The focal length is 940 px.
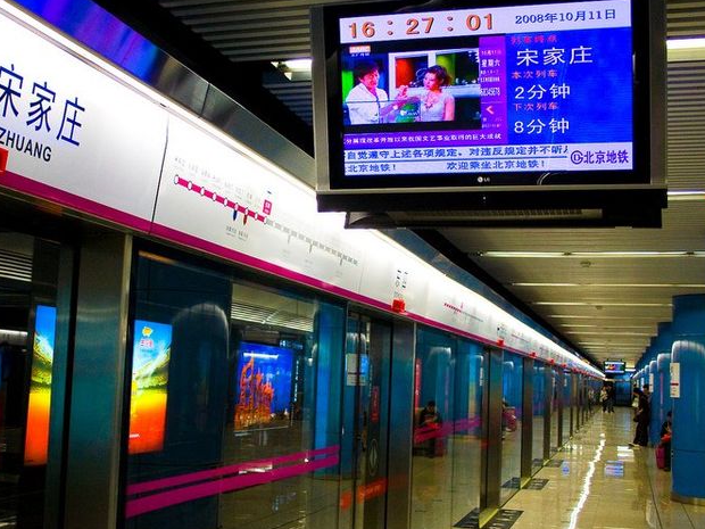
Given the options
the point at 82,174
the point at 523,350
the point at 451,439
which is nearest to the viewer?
the point at 82,174

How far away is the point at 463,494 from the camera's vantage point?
11.2m

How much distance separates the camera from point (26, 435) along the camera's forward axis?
126 inches

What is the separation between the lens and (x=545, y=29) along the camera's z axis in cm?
320

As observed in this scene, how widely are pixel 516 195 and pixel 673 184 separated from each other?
148 inches

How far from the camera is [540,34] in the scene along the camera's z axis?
3213mm

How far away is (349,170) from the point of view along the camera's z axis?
344 centimetres

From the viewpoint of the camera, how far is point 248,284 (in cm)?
480

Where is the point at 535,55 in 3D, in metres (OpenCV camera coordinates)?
(0.62, -0.71, 3.24)

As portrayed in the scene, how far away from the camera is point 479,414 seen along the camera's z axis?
12738 mm

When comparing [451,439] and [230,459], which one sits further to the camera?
[451,439]

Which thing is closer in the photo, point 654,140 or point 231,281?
point 654,140

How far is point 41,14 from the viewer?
269cm

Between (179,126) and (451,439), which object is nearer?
(179,126)

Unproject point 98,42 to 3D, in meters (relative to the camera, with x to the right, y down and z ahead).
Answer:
(-0.82, -0.72, 3.00)

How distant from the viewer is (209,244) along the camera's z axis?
13.3ft

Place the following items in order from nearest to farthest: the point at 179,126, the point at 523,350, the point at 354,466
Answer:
the point at 179,126
the point at 354,466
the point at 523,350

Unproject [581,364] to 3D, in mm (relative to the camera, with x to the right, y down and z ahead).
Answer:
(9021, 3951, 38180)

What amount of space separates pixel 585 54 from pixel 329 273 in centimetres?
281

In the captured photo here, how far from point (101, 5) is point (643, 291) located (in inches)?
500

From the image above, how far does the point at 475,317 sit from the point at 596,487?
5945 millimetres

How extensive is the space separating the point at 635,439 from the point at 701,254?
19.5 meters

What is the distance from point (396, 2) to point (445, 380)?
7305 millimetres
